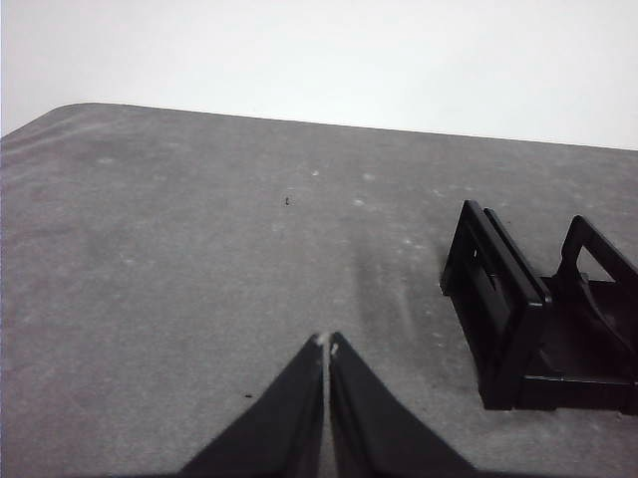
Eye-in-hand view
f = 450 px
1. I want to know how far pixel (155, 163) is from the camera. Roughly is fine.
52 centimeters.
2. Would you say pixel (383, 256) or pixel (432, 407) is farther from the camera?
Pixel (383, 256).
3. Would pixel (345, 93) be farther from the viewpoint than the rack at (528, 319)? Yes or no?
Yes.
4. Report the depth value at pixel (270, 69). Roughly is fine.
66 centimeters.
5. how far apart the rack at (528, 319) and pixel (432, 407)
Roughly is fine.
8 centimeters.
